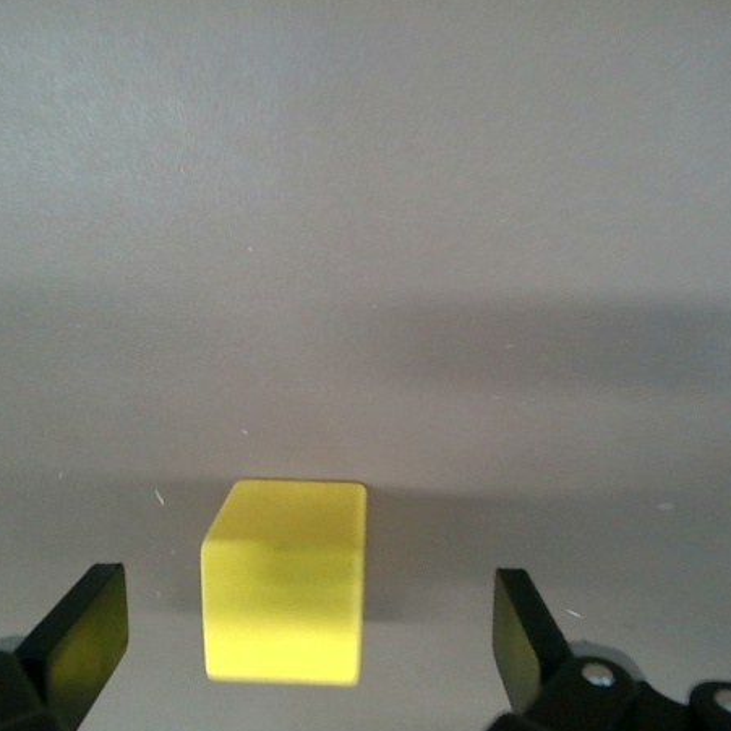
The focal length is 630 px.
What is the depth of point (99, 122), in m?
0.213
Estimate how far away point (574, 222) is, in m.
0.214
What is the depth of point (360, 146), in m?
0.211
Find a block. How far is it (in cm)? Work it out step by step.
Position in the image: (282, 547)
Edge pixels: (279, 681), (285, 480)
Apparent size = √((285 - 279)² + (681 - 480)²) = 201 px
Physical size ≈ 6.7 cm
Depth = focal length × physical size / apparent size = 630 × 6.7 / 201 = 21.0 cm
